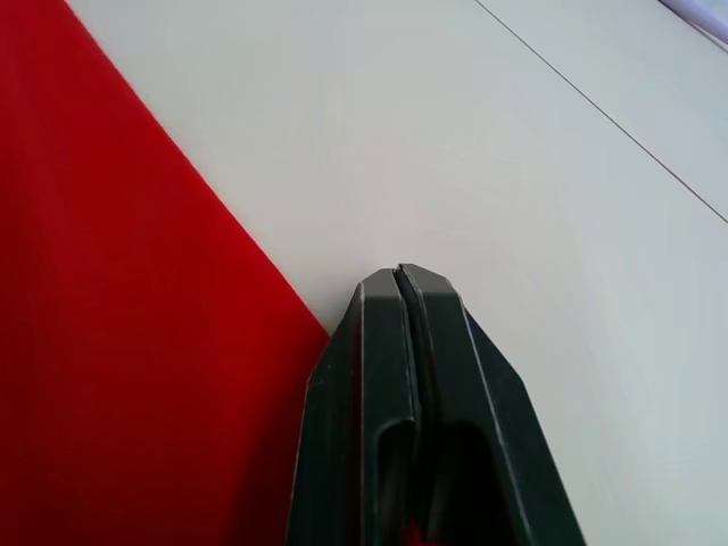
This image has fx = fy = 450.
Which one is closer to the lens, the spot at (242,334) or the spot at (416,512), in this image?

The spot at (416,512)

What's the camera depth reading for the spot at (184,143)? Measure in cm.

About 11.0 centimetres

Tell me which of the spot at (287,208) and the spot at (395,317) is more distant from the lens.

The spot at (287,208)

how far is the spot at (184,143) from the spot at (287,208) in real life
Measure in cm.

About 3.0 centimetres

What distance separates the spot at (395,317) from the spot at (102,42)? Measure in cm.

About 12.1 centimetres

Quick one: depth of the spot at (390,320)? Measure in cm.

About 6.8 centimetres

At what distance from the camera does the spot at (102,42) appear? Measure in cm.

About 12.5 centimetres

